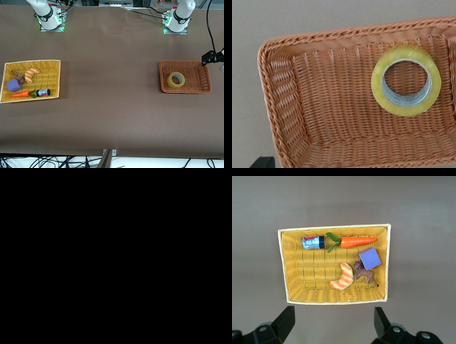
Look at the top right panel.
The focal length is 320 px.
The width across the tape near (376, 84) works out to 0.111 metres.
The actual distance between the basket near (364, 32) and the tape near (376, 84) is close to 0.085 metres.
